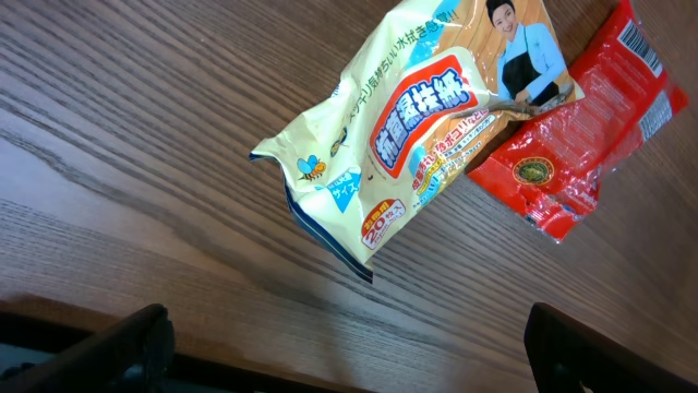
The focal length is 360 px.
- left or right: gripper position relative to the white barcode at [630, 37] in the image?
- Left
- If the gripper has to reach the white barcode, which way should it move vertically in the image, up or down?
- Up
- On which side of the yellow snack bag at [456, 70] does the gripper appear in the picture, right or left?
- Left
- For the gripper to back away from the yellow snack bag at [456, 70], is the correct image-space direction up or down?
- Down
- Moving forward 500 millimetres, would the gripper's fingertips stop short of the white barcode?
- No
